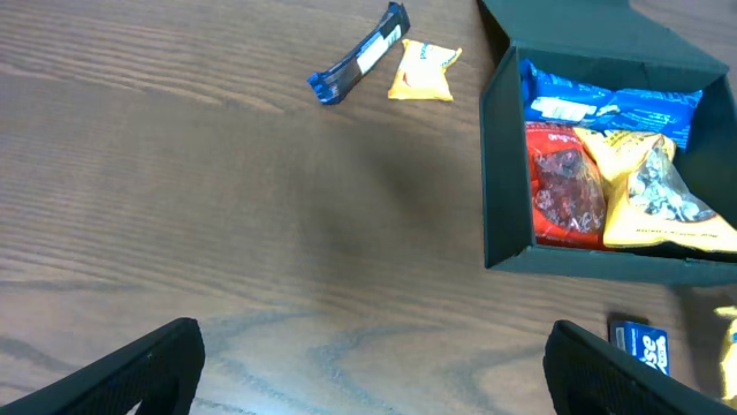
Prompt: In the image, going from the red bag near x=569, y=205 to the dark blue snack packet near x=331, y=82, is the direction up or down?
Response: Up.

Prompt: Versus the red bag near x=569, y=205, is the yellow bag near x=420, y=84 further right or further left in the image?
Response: Left.

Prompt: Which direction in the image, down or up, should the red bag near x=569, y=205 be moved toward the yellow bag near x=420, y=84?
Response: Up.

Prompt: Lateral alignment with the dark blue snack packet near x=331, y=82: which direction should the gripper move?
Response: Left.

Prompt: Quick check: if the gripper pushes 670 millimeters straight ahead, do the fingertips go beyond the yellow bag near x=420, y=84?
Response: Yes.

